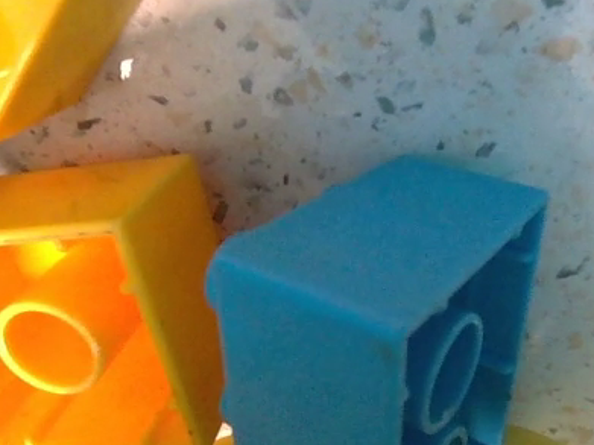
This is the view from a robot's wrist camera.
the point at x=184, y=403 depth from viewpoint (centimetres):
7
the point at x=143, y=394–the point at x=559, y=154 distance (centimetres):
6
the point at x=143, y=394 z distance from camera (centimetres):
8
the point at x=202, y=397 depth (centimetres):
7
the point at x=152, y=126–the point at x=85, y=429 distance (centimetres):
4
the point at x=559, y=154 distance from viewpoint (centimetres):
7
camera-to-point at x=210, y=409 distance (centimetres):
7
